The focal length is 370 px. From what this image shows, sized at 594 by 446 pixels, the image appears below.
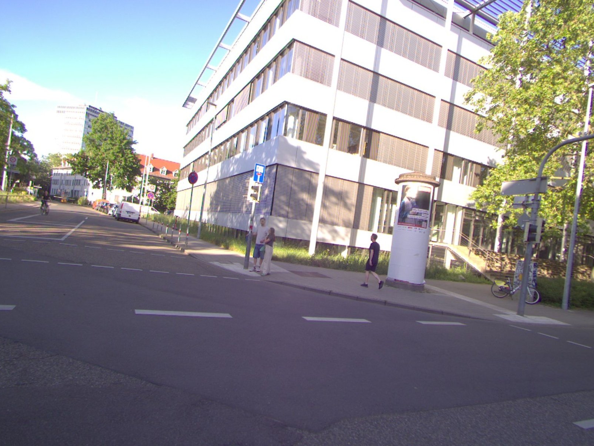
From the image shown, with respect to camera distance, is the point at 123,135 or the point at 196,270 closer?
the point at 196,270

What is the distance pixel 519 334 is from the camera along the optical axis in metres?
8.35

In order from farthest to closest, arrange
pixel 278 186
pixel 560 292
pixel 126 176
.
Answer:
pixel 126 176, pixel 278 186, pixel 560 292

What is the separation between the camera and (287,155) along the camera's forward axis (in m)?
22.8

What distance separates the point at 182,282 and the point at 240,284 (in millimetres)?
1614

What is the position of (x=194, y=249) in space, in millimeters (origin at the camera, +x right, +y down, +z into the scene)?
(-4825, 1216, 17540)

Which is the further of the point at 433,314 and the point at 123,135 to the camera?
the point at 123,135

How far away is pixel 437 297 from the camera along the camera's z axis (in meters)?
12.4

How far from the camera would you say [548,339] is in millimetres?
8286

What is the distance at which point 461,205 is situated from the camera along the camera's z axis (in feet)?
96.3

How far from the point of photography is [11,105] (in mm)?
32927

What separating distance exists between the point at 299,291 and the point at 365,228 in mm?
16113

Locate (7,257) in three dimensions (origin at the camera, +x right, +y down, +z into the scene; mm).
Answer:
(-6759, 766, 8799)

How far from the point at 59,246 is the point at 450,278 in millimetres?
17464

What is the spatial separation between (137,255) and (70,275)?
512 cm

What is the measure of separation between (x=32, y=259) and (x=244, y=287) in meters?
5.04

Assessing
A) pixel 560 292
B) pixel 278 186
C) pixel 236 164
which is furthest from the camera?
pixel 236 164

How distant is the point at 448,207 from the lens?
3027 centimetres

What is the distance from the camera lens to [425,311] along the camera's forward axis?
991 centimetres

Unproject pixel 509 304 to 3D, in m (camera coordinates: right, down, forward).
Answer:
(8.09, 2.98, 13.55)

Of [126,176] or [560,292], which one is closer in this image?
[560,292]

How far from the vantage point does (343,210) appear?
24.9 metres

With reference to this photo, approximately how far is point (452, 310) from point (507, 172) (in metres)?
11.7
